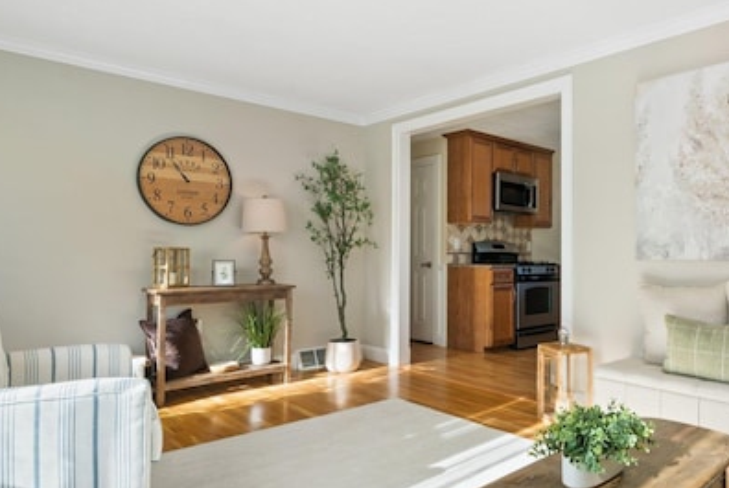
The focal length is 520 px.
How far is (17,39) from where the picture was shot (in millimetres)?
3818

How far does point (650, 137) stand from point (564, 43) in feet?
2.89

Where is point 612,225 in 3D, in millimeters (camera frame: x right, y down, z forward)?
(1625, -121, 3213)

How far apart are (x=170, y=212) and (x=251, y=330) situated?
3.73ft

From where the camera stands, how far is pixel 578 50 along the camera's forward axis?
3.41 m

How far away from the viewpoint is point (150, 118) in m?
4.35

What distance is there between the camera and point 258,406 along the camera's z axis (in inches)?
152

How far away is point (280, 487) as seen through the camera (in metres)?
2.47

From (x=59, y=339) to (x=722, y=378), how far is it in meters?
4.18

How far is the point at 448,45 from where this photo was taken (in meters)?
3.52

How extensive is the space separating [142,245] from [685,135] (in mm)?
3898

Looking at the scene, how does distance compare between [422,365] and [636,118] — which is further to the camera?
[422,365]

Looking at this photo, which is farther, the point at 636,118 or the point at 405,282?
the point at 405,282

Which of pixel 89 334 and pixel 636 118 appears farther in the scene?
pixel 89 334

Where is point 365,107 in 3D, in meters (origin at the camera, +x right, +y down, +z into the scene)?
(0.04, -1.32, 5.14)

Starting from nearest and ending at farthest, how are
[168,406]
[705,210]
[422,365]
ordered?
1. [705,210]
2. [168,406]
3. [422,365]

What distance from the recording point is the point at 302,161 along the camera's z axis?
5.09 meters

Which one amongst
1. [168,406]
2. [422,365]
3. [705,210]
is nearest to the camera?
[705,210]

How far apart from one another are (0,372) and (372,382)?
8.81ft

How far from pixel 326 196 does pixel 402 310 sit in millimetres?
1318

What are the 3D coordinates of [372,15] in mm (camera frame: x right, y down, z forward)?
(68, -1345, 3129)

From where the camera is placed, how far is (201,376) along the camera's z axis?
4137 millimetres

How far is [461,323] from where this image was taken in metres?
5.79
